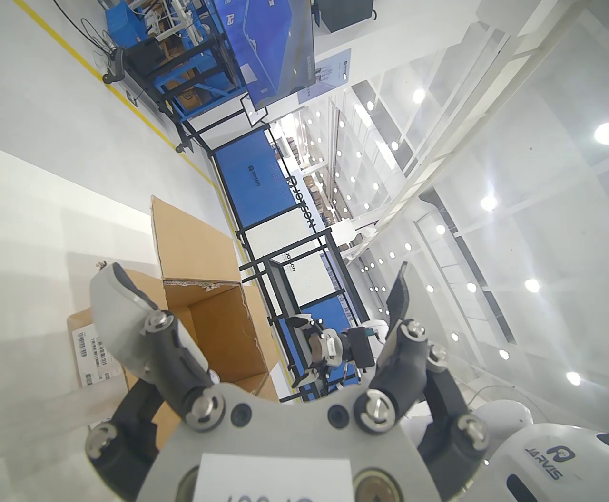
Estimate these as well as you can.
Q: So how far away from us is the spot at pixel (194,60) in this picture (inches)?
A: approximately 92.7 in
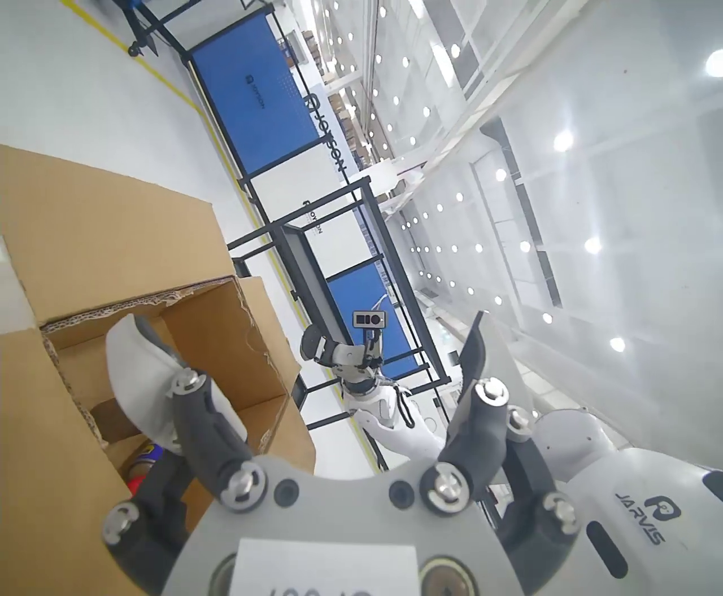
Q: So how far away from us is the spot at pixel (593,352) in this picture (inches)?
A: approximately 178.6 in
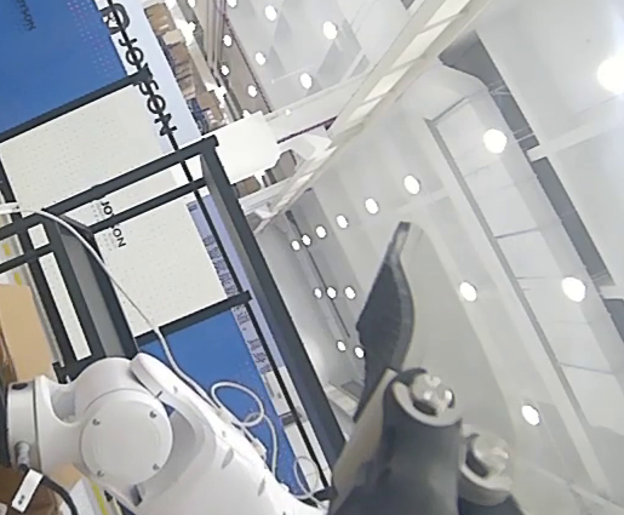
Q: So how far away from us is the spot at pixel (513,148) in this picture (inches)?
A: approximately 236.5 in
